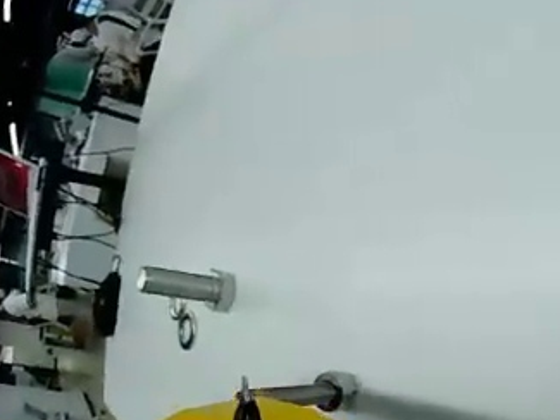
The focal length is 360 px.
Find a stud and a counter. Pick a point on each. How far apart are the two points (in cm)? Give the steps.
Stud: at (185, 286), depth ≈ 25.7 cm
Counter: at (481, 140), depth ≈ 12.2 cm
Offset across the image ≈ 15.6 cm
Depth offset = 25.7 − 12.2 = 13.5 cm
Total distance = √(offset across the image² + depth offset²) = √(15.6² + 13.5²) = 20.6 cm
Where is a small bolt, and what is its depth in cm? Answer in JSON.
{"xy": [305, 393], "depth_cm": 14.8}
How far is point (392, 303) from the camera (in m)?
0.151
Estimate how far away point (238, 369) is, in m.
0.246
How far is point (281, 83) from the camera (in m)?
0.266
